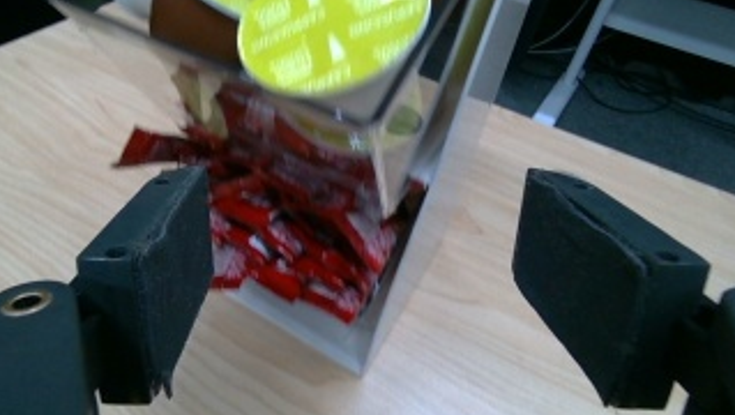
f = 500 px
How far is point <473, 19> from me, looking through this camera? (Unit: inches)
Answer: The z-distance from the camera to point <473, 19> is 7 in.
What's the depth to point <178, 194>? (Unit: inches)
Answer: Point <178, 194> sits 3 in from the camera.
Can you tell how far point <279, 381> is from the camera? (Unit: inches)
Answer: The camera sees point <279, 381> at a depth of 11 in.
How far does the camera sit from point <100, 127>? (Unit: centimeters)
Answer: The range from the camera to point <100, 127> is 40 cm.
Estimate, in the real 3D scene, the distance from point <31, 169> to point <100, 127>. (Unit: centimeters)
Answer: distance from point <31, 169> to point <100, 127> is roughly 7 cm
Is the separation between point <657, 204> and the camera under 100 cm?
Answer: yep
